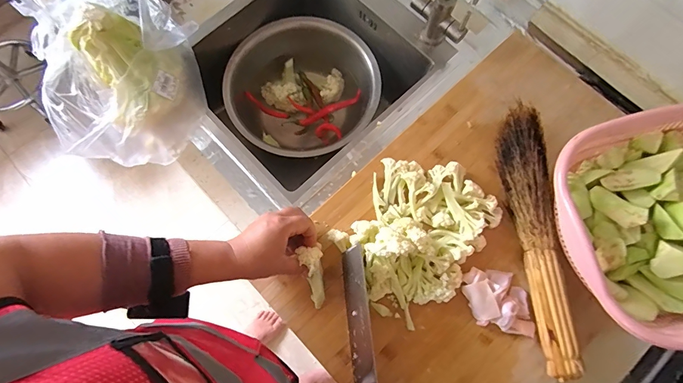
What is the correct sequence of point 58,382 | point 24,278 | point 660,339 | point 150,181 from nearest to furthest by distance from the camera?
point 58,382 → point 24,278 → point 660,339 → point 150,181

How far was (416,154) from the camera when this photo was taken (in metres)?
0.588

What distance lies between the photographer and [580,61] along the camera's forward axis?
0.647 metres

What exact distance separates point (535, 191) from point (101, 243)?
535 mm

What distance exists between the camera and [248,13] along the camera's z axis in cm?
69.7

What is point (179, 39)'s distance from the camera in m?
0.510

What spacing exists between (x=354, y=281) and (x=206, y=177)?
286 millimetres

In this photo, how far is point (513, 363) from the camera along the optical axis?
1.679ft

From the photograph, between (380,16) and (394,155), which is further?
(380,16)

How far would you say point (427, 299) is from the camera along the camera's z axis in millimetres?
514

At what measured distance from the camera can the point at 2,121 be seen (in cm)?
133.4

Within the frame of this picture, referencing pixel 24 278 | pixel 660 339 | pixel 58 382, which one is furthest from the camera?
pixel 660 339

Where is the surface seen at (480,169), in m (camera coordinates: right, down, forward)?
(0.206, -0.032, 0.583)

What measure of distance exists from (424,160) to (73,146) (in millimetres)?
506

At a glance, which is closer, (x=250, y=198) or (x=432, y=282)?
(x=432, y=282)

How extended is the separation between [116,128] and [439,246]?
0.492 metres

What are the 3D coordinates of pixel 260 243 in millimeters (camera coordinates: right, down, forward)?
(-100, 65, 454)

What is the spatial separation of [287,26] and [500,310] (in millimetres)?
610

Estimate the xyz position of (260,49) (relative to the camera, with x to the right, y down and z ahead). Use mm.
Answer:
(-163, -283, 747)

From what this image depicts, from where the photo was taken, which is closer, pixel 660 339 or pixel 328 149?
pixel 660 339

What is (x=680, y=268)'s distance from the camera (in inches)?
17.47

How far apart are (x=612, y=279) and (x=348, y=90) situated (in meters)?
0.585

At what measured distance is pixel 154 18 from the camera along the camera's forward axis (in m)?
0.531
